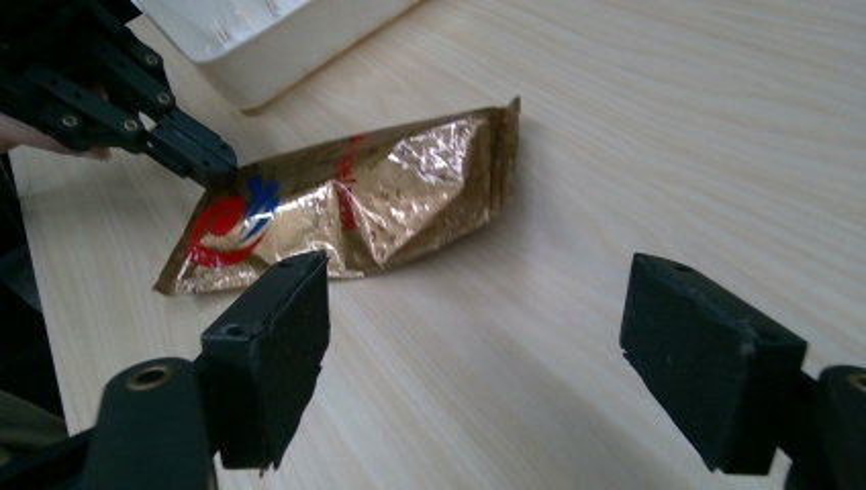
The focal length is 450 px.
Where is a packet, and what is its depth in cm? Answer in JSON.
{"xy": [374, 197], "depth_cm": 21.7}
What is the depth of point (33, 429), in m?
0.303
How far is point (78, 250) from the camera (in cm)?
29.5
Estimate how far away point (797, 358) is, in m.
0.063
